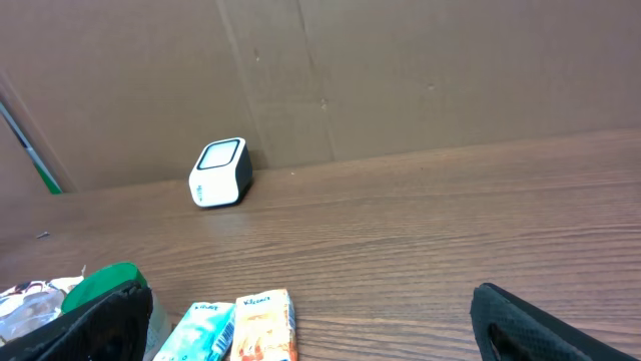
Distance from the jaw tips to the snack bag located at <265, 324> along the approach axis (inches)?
approximately 5.4 in
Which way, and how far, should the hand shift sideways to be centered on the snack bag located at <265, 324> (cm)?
left 4.7 cm
